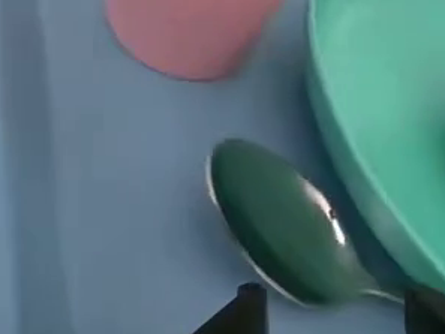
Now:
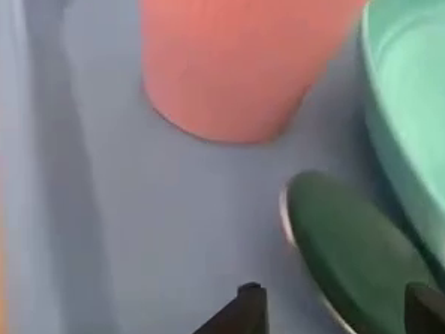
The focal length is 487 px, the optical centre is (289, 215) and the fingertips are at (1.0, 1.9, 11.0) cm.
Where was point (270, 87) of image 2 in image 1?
[223, 35]
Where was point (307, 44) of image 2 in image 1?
[258, 0]
